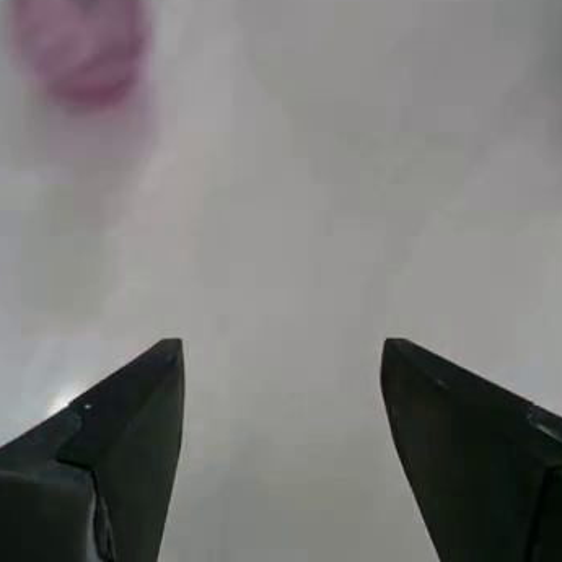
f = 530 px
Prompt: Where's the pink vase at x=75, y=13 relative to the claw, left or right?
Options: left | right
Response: left

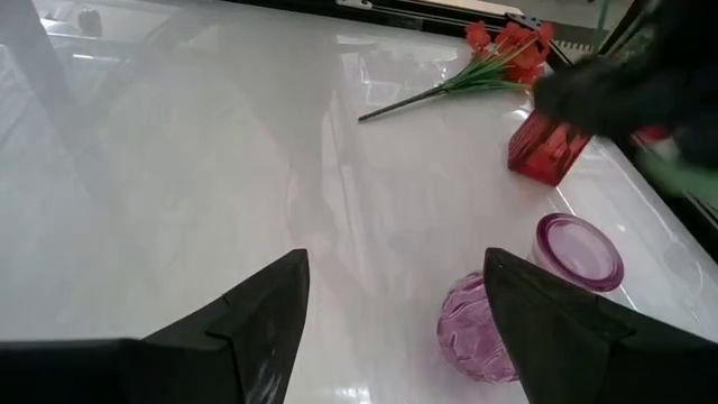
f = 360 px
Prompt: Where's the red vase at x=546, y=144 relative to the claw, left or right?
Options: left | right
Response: right

